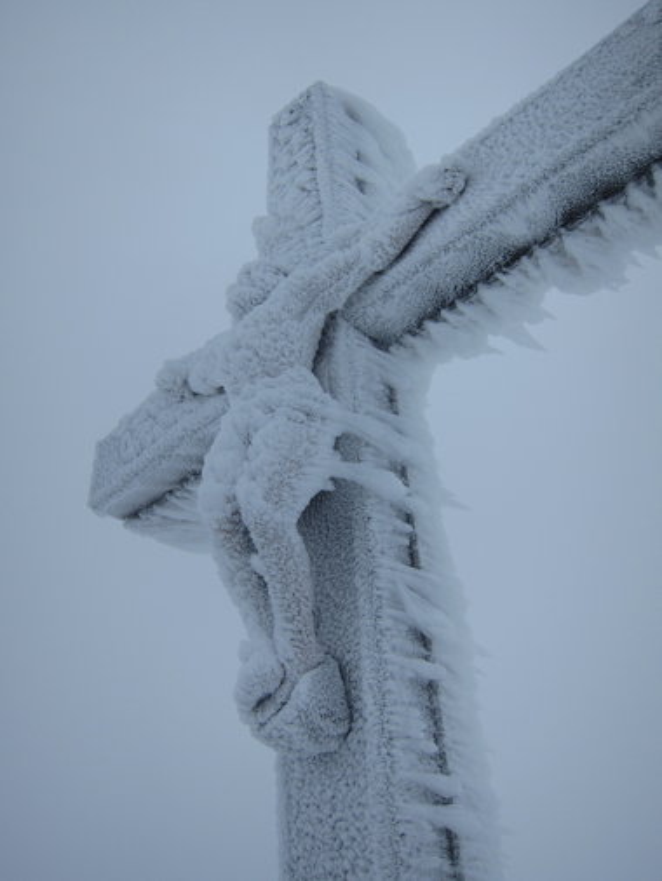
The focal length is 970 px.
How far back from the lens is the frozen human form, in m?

Close to 1.31 m.

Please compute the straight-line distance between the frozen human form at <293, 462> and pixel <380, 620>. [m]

Just about 0.24 m.

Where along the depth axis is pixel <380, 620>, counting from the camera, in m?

Estimated at 1.27 m.

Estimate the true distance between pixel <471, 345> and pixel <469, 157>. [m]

~0.27 m

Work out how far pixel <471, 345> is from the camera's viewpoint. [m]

Pixel <471, 345> sits about 1.42 m away.

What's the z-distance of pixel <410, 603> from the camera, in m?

It's 1.28 m away.

